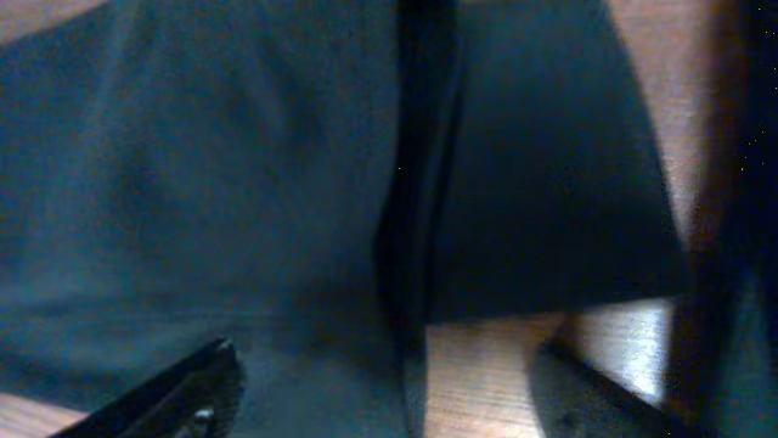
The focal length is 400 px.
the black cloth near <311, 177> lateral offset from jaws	20 mm left
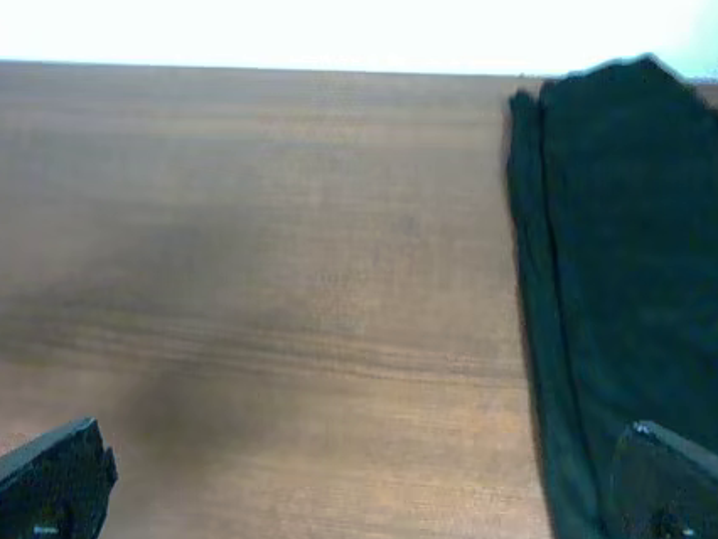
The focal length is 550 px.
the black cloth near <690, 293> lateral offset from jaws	252 mm right
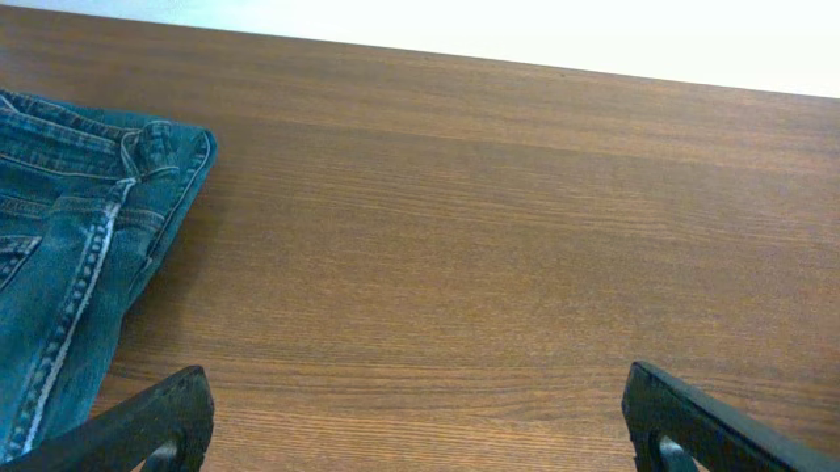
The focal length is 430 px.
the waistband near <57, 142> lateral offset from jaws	289 mm left
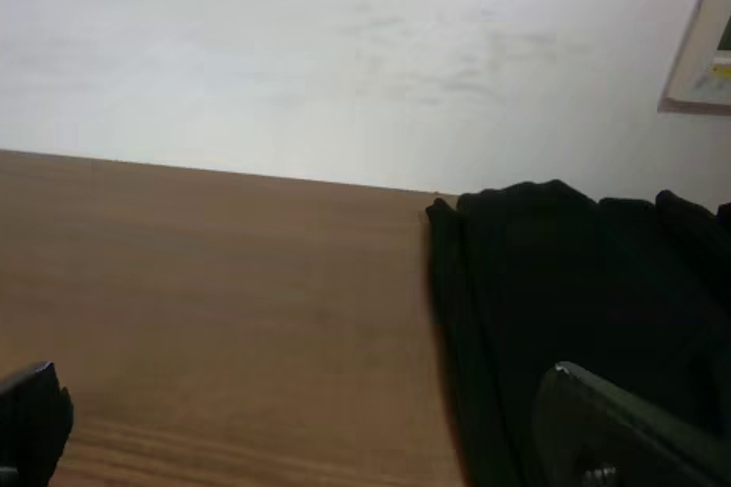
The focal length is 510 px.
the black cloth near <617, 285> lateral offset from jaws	269 mm right
